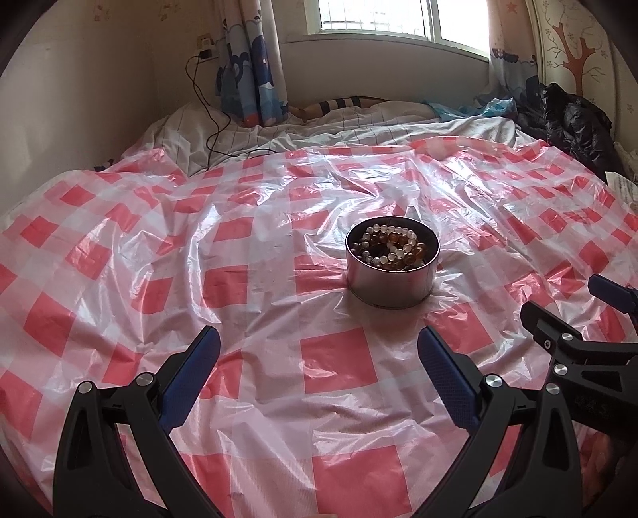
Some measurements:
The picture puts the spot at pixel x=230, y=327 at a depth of 0.233 m.
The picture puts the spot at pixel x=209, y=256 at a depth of 0.300 m.
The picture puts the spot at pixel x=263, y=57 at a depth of 0.653 m.
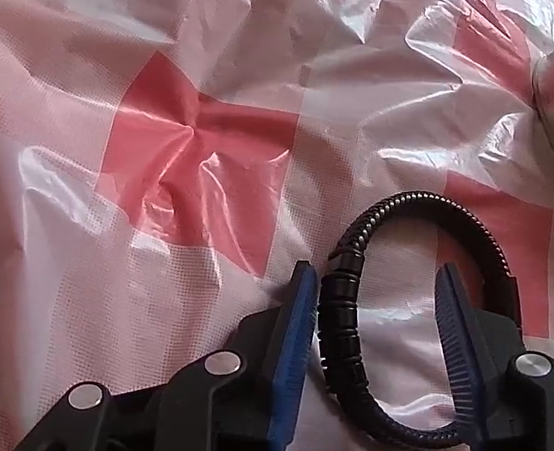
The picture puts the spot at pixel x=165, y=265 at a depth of 0.106 m.
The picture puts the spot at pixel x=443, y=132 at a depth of 0.158 m.
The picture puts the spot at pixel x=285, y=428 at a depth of 0.078 m.
